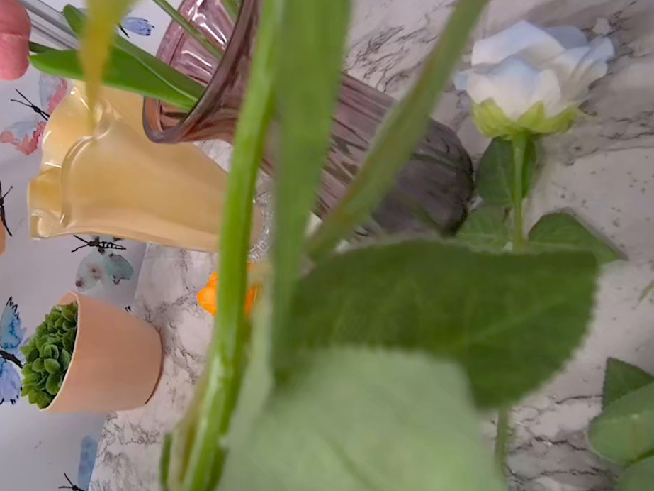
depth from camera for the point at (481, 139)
37.6 cm
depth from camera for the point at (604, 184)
31.4 cm
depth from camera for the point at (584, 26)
35.3 cm
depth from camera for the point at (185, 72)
27.4 cm
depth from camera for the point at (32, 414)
62.9 cm
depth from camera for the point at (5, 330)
61.0 cm
